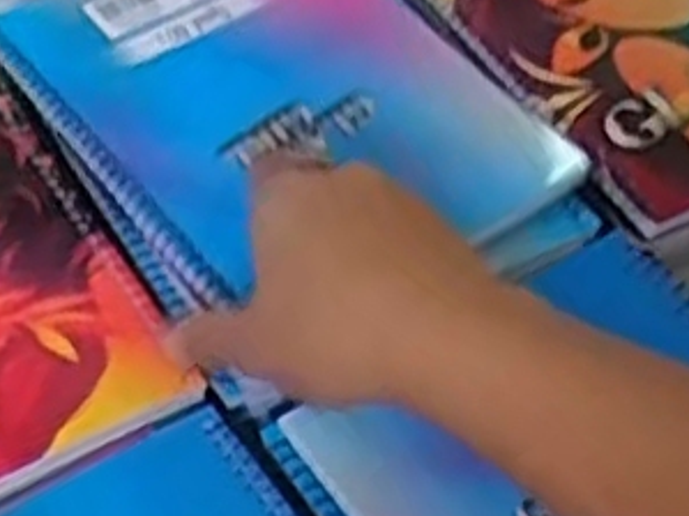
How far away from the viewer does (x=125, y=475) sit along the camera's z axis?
45.7 centimetres

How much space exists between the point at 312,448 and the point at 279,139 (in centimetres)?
13.1

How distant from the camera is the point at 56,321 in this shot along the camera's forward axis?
1.617 ft

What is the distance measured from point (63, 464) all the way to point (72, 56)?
0.180 meters

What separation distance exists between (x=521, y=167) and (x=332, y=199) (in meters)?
0.134

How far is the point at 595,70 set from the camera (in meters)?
0.567

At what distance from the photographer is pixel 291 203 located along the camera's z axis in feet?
1.424

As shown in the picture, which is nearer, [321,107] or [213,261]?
[213,261]

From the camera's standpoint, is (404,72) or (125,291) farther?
(404,72)

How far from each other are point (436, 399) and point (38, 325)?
0.566 feet

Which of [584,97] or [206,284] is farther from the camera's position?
[584,97]

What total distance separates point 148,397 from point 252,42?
0.555 feet

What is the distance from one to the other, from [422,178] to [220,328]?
115 millimetres

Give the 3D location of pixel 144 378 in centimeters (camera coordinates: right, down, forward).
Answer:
(-6.6, 4.0, 47.8)

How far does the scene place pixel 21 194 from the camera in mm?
528

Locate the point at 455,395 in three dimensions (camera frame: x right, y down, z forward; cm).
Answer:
(2.8, 3.5, 37.2)

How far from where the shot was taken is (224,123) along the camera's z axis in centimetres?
54.7

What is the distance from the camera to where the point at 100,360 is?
48.3 cm

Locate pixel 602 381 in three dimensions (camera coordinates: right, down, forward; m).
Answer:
(0.063, 0.030, 0.359)

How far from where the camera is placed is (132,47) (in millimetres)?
573

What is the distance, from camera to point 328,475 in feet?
1.515
